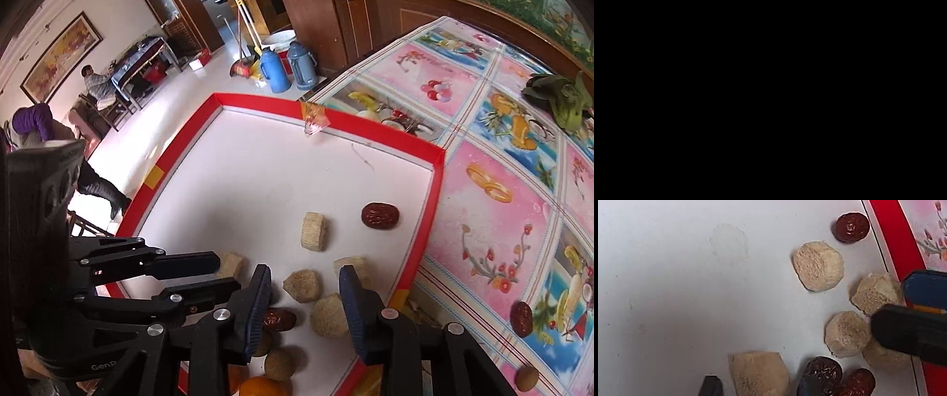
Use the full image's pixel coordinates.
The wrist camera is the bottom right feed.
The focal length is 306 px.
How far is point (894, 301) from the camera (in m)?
0.157
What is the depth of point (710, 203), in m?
0.165
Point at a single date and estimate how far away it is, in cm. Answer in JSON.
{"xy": [853, 228], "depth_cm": 18.1}
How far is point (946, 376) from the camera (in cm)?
15.6
